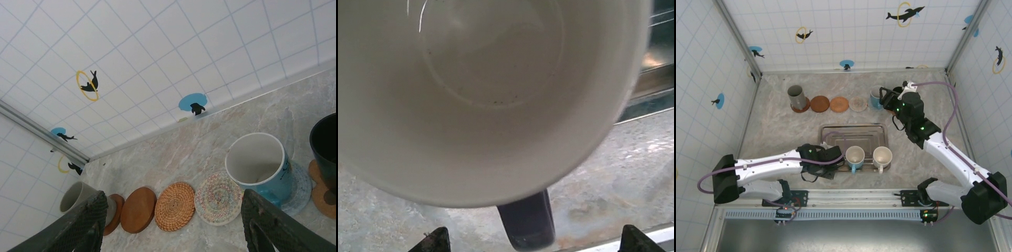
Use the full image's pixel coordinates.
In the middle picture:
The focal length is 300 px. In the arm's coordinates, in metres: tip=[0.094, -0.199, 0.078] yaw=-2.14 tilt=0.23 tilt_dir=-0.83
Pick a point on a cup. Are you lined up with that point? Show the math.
Cup: pixel (462, 68)
Where the gripper would land: (526, 166)
Gap right in the image ≈ -0.030 m
Gap up in the image ≈ 0.052 m
Image right, in the arm's axes = (cos(yaw), sin(yaw)) = (cos(-2.14), sin(-2.14)) = (-0.539, -0.842)
Image up, in the arm's axes = (-sin(yaw), cos(yaw)) = (0.842, -0.539)
Move = gap right × image right + gap up × image up = -0.030 × (-0.539, -0.842) + 0.052 × (0.842, -0.539) = (0.060, -0.003) m
Target = tip + move = (0.094, -0.199) + (0.060, -0.003) = (0.154, -0.202) m
Length of the move = √(0.060² + (-0.003)²) = 0.060 m
Lined up (within 0.02 m)? 0.060 ≥ 0.02, so no
